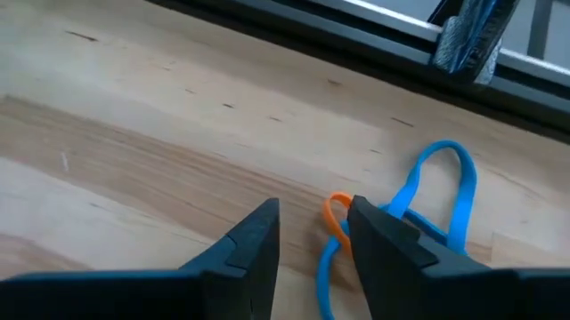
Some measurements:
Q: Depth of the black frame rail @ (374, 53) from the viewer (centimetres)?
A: about 13 cm
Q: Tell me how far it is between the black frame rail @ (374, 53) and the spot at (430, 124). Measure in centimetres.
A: about 4 cm
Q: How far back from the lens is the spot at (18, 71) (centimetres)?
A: about 13 cm
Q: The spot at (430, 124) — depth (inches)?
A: about 5 in
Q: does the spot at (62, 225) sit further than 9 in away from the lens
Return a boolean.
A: false
